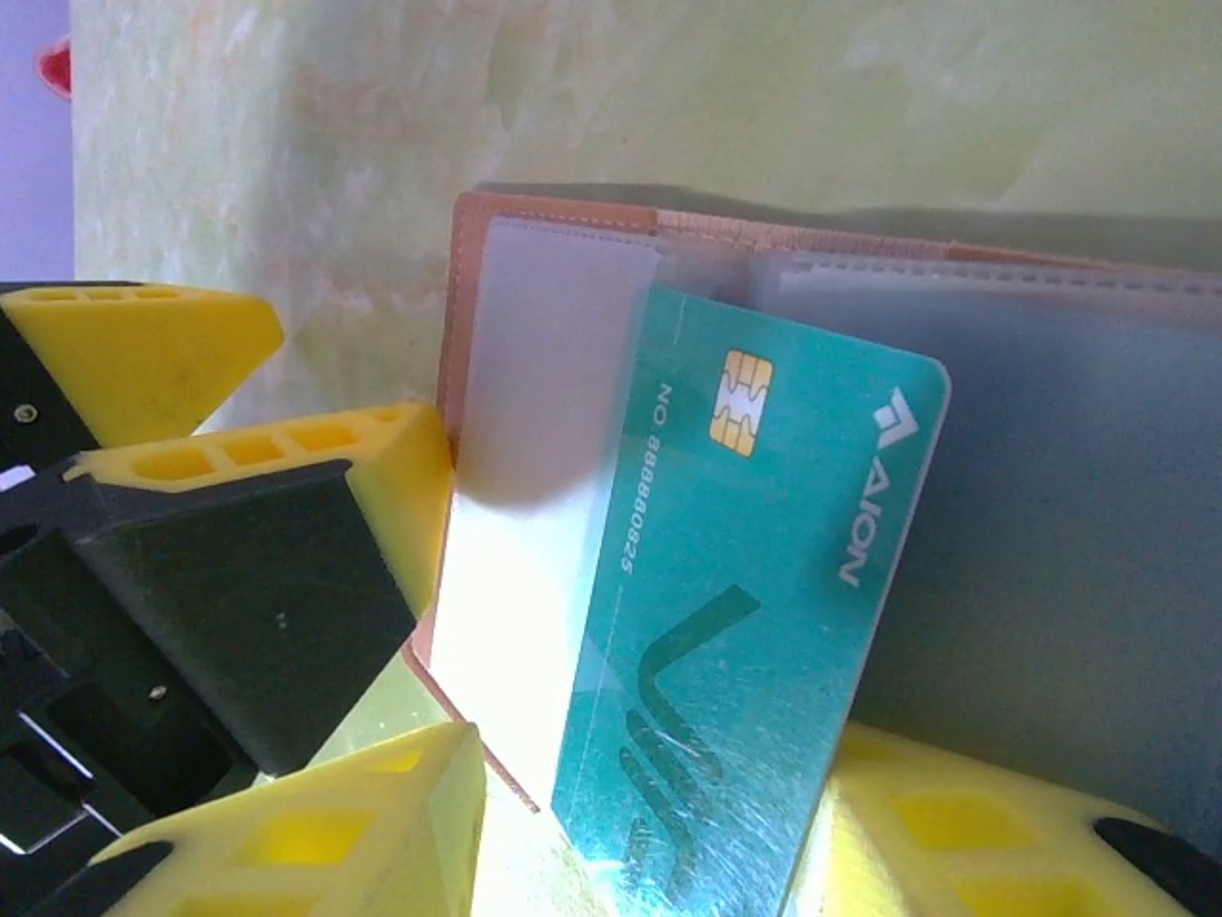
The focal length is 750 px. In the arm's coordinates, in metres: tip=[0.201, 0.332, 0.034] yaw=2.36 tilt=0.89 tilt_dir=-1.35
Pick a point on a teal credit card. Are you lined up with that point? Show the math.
Teal credit card: pixel (764, 614)
Spot straight below the gripper: (651, 742)
Offset right in the picture ≈ 0.020 m
Offset up in the picture ≈ 0.020 m
Picture right, in the arm's axes = (cos(yaw), sin(yaw)) = (cos(2.36), sin(2.36)) = (-0.710, 0.704)
Picture up, in the arm's axes = (-sin(yaw), cos(yaw)) = (-0.704, -0.710)
Move = offset right * picture right + offset up * picture up = 0.020 * (-0.710, 0.704) + 0.020 * (-0.704, -0.710) = (-0.028, 0.000) m
Target = tip + move = (0.201, 0.332) + (-0.028, 0.000) = (0.173, 0.332) m
Distance to move = sqrt((-0.028)^2 + 0.000^2) = 0.028 m
Lined up (within 0.02 m)? 0.028 >= 0.02, so no
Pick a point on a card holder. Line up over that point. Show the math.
Card holder: pixel (552, 325)
Spot straight below the gripper: (651, 742)
Offset right in the picture ≈ -0.033 m
Offset up in the picture ≈ 0.060 m
Picture right, in the arm's axes = (cos(yaw), sin(yaw)) = (cos(2.36), sin(2.36)) = (-0.710, 0.704)
Picture up, in the arm's axes = (-sin(yaw), cos(yaw)) = (-0.704, -0.710)
Move = offset right * picture right + offset up * picture up = -0.033 * (-0.710, 0.704) + 0.060 * (-0.704, -0.710) = (-0.019, -0.066) m
Target = tip + move = (0.201, 0.332) + (-0.019, -0.066) = (0.182, 0.266) m
Distance to move = sqrt((-0.019)^2 + (-0.066)^2) = 0.069 m
Lined up before the move (within 0.02 m)? 0.069 >= 0.02, so no
